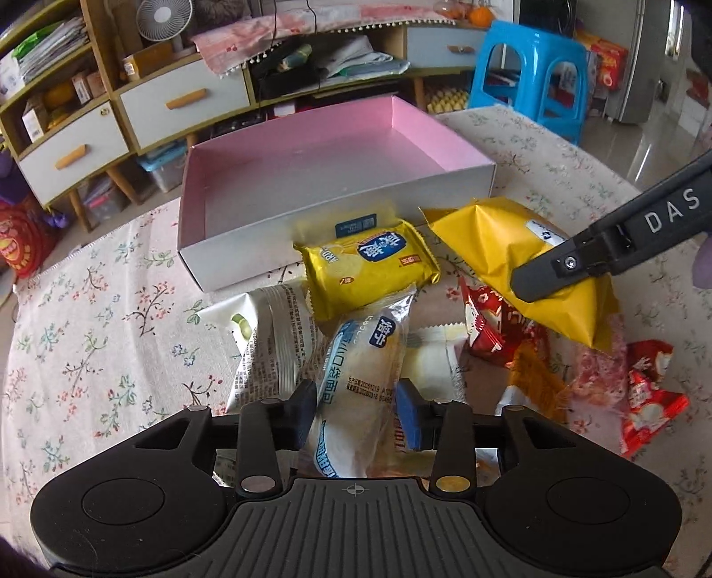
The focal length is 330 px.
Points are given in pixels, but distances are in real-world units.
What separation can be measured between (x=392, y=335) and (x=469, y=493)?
10.5 cm

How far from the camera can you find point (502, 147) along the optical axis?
0.350 meters

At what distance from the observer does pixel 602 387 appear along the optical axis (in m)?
0.139

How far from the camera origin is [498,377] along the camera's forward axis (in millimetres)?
179

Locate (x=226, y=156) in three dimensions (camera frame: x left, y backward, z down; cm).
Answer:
(14.9, -33.1, -17.2)

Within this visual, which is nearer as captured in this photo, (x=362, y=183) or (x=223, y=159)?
(x=362, y=183)

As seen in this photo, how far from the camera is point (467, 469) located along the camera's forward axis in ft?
0.211

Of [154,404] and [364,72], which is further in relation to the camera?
[364,72]

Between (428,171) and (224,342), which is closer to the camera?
(224,342)

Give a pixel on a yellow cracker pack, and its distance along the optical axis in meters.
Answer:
[369,266], 0.205 meters

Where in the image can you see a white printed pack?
(272, 337)

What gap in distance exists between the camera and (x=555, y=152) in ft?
1.143

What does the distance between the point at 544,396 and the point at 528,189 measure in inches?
9.33

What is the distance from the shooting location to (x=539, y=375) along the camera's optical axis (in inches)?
5.97

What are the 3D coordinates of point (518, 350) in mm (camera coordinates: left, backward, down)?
(-84, -158, 23)

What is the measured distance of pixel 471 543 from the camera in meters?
0.042

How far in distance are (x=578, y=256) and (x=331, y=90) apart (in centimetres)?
105.9

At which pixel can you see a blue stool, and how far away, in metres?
(529, 75), 0.731 metres

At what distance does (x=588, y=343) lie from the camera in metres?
0.117

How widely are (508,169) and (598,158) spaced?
1232mm
